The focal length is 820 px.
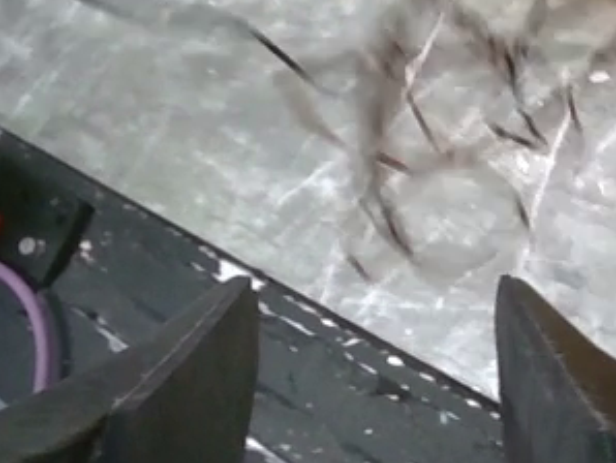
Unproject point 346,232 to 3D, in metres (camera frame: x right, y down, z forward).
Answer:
(0.018, 0.000, 0.365)

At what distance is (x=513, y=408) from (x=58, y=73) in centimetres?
45.7

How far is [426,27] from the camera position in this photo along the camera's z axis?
1.214ft

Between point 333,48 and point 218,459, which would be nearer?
point 218,459

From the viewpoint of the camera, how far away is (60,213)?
0.468m

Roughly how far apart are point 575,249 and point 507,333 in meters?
0.182

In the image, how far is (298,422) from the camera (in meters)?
0.351

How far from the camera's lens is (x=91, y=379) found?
100 millimetres

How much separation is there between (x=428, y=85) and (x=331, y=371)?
13.3 centimetres

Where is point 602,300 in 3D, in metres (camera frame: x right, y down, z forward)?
(0.109, 0.026, 0.291)

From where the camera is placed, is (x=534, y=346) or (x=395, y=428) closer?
(x=534, y=346)

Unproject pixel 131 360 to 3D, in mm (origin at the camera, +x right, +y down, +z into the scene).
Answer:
(-22, 16, 106)

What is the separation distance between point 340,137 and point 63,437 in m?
0.311

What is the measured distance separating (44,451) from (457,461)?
25.4 centimetres

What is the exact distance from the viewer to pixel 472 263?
325 mm

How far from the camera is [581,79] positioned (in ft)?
1.044

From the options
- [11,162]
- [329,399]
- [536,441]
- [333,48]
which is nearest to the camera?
[536,441]

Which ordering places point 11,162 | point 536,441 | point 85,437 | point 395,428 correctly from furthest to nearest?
point 11,162 > point 395,428 > point 536,441 > point 85,437

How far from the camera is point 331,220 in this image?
1.221 feet

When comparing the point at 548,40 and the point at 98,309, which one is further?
the point at 98,309

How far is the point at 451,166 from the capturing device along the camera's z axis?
34.3 centimetres

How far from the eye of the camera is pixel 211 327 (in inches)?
4.70

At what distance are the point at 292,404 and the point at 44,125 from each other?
0.265 meters
